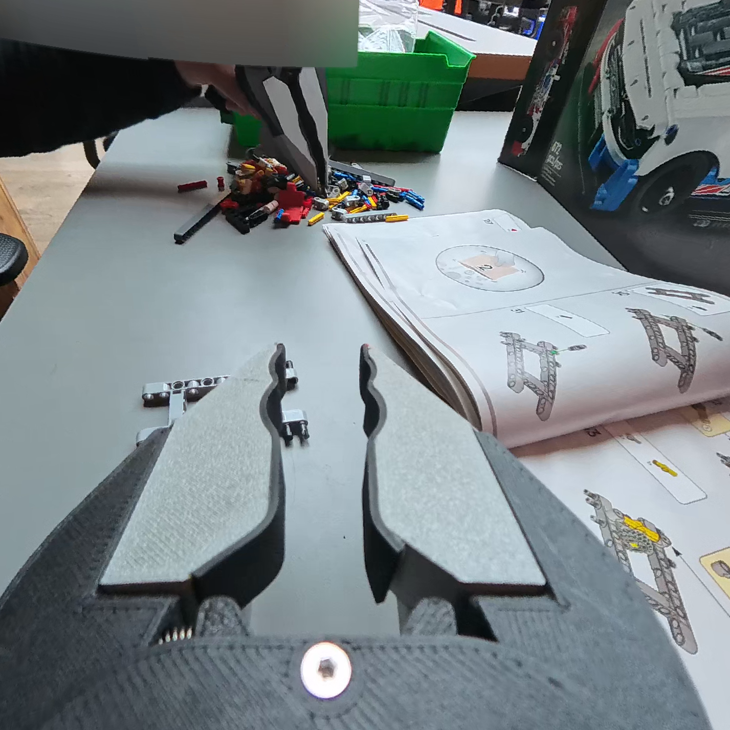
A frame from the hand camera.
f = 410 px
Operator: Identify the one closer to the camera: the green bin located at 396,103 or the open instruction booklet located at 524,300.
Robot: open instruction booklet
Operator: I'm wondering how far the surface at 682,132 is from the open instruction booklet located at 524,300. Report lengths in cm.
Robot: 18.3
Operator: Tell me: the surface at 6,136 or the surface at 396,509, which is nearer the camera?
Robot: surface at 396,509
Operator: Need depth of the surface at 501,106 from the camera. Report lengths in cm.
Robot: 83.9
Operator: Depth to the surface at 532,162, please. Report lengths in cm.
Robot: 52.7
Operator: Can you tell how much farther the camera is from the surface at 617,109 than from the surface at 682,132 (cm)?
Robot: 6.1
